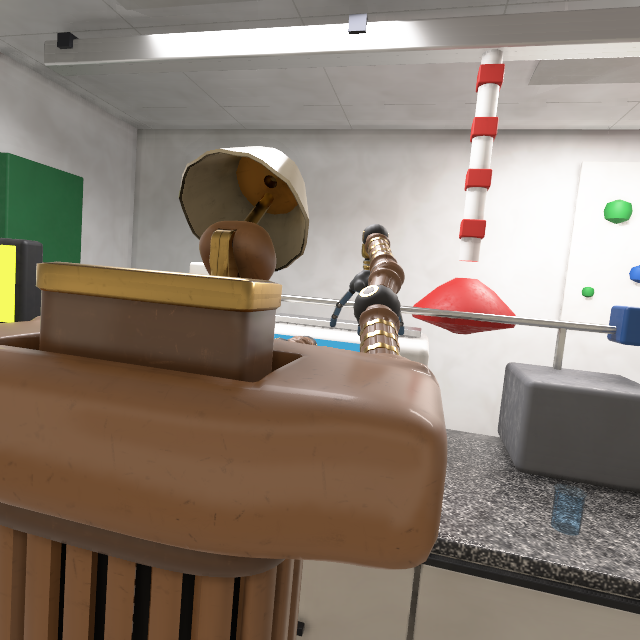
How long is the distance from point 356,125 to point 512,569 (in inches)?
164.10

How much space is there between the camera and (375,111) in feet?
13.128

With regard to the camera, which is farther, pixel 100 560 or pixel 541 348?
pixel 541 348

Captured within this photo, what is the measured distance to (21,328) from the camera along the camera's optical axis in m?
0.527

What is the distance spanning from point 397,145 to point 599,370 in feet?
9.723

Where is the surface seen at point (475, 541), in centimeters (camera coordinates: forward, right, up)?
(127.8, 46.3, -66.0)

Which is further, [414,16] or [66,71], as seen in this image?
[66,71]

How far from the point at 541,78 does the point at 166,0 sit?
8.511 feet

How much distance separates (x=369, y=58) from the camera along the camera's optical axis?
251.0 cm

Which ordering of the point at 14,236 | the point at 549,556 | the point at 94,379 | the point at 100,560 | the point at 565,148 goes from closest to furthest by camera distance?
the point at 94,379
the point at 100,560
the point at 549,556
the point at 14,236
the point at 565,148

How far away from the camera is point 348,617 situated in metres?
1.413

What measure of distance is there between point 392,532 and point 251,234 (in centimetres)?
42.4

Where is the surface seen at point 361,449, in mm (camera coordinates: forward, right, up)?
(325, 31, -98)

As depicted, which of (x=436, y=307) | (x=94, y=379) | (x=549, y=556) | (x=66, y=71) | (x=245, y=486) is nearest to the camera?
(x=245, y=486)

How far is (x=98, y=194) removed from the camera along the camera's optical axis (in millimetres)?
4633

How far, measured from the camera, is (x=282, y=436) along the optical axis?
1.079ft

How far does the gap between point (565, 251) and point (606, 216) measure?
1.436 ft

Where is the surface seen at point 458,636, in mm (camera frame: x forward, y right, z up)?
(1330, 429, -981)

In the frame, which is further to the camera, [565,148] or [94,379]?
[565,148]

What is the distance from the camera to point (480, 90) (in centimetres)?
235.5

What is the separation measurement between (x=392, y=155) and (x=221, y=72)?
183.8cm

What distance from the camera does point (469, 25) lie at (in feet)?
7.558

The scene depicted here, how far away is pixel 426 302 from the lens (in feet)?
7.843
